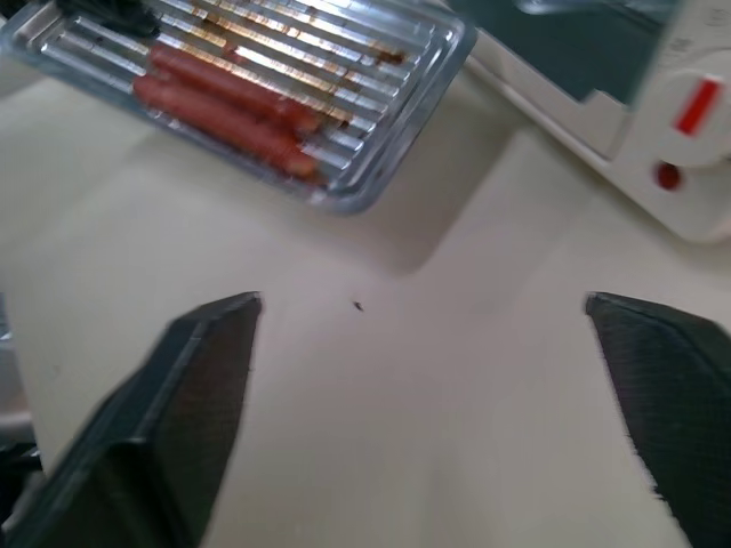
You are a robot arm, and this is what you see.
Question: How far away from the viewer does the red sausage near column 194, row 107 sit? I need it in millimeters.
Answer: 248 mm

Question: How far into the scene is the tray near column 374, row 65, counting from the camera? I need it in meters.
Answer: 0.268 m

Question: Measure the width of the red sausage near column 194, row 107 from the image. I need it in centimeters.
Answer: 1.9 cm

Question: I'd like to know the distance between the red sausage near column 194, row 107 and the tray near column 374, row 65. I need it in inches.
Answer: 4.2 in

